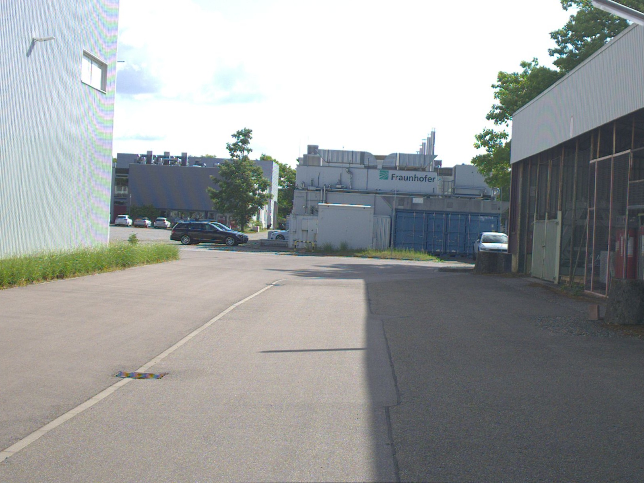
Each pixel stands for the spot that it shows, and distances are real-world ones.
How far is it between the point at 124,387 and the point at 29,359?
2123 mm

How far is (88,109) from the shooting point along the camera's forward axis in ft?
141

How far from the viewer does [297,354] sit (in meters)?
16.8

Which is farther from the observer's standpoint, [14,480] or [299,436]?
[299,436]

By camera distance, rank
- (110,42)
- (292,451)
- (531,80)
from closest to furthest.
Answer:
(292,451) → (110,42) → (531,80)

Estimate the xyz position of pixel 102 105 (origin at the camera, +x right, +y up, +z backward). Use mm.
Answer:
(-7184, 4426, -45136)

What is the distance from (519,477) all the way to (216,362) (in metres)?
7.67

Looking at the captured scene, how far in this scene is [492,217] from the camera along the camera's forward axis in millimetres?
77470

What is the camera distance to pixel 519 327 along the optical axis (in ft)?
71.9

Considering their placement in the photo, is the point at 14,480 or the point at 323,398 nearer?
the point at 14,480

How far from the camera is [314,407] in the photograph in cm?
1165

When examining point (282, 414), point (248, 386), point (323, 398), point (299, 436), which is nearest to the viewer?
point (299, 436)

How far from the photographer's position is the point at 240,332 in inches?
786

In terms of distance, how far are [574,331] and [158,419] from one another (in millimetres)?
11208

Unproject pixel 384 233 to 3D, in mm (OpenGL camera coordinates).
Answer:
(3610, 479, -79847)

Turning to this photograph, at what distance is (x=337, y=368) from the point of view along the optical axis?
49.7ft

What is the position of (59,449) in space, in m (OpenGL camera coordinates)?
(-1.82, -1.43, -9.60)

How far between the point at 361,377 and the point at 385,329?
22.2 ft

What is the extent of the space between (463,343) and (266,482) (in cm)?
1065

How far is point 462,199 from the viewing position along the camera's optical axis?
7746 centimetres

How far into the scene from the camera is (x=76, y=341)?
1729cm

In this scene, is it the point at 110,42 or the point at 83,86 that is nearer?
the point at 83,86

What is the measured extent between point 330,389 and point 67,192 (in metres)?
28.8
